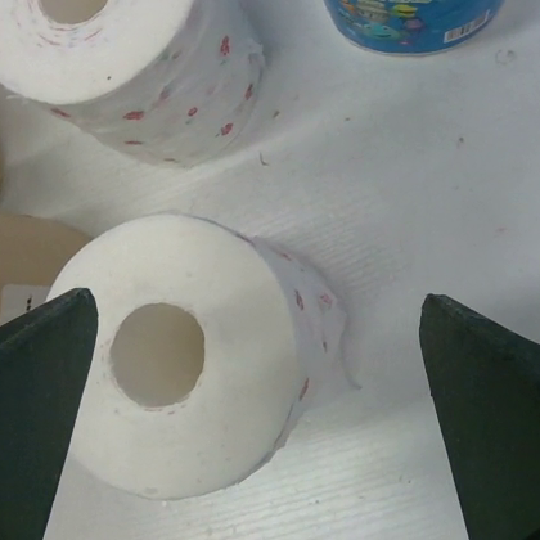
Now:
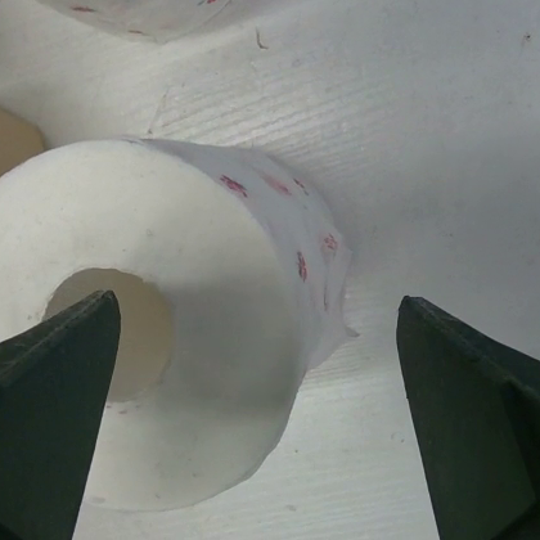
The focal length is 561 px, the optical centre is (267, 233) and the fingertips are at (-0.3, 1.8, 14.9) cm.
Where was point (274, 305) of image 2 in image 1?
[278, 320]
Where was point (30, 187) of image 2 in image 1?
[104, 249]
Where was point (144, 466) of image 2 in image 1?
[189, 455]
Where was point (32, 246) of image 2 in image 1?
[105, 292]
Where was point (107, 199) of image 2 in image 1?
[158, 254]
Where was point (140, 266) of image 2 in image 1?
[182, 299]
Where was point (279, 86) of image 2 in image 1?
[279, 191]
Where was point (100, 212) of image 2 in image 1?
[154, 263]
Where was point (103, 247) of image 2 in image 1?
[156, 288]
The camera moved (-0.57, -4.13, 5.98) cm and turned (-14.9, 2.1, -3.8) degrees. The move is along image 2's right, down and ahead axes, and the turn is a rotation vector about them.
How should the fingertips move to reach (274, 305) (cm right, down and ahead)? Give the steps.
Same point in image 1: (278, 320)
Lens distortion: small
Corrected for the turn = (278, 320) rotated by (14.9, -2.1, 3.8) degrees = (256, 173)
Parallax in y = 173 − 305 = -132 px
Pixels from centre = 173 − 233 = -60 px
Depth = (focal length × move down − pixels from centre × move ahead) / parallax = (561 × (-4.13) − (-60) × 5.98) / (-132) = (-2316.93 − (-358.8)) / (-132) = -1958.13 / (-132) = 14.8 cm
Right of the camera = (x − centre x) × depth / focal length = (274 − 267) × 14.8 / 561 = 0.2 cm
Down from the camera = (y − centre y) × depth / focal length = (305 − 233) × 14.8 / 561 = 1.9 cm
Offset = (right, down, depth) − fingertips = (0.2, 1.9, 14.8) − (-0.3, 1.8, 14.9) = (0.5, 0.1, -0.1) cm
Between the fingers? yes
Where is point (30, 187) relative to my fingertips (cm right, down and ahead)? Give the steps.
Same point in image 1: (104, 249)
Lens distortion: small
Corrected for the turn = (104, 249) rotated by (14.9, -2.1, 3.8) degrees = (80, 88)
Parallax in y = 88 − 187 = -99 px
Pixels from centre = 88 − 233 = -145 px
Depth = (focal length × move down − pixels from centre × move ahead) / parallax = (561 × (-4.13) − (-145) × 5.98) / (-99) = (-2316.93 − (-867.1)) / (-99) = -1449.83 / (-99) = 14.6 cm
Right of the camera = (x − centre x) × depth / focal length = (30 − 267) × 14.6 / 561 = -6.2 cm
Down from the camera = (y − centre y) × depth / focal length = (187 − 233) × 14.6 / 561 = -1.2 cm
Offset = (right, down, depth) − fingertips = (-6.2, -1.2, 14.6) − (-0.3, 1.8, 14.9) = (-5.9, -3.0, -0.3) cm
Between the fingers? no
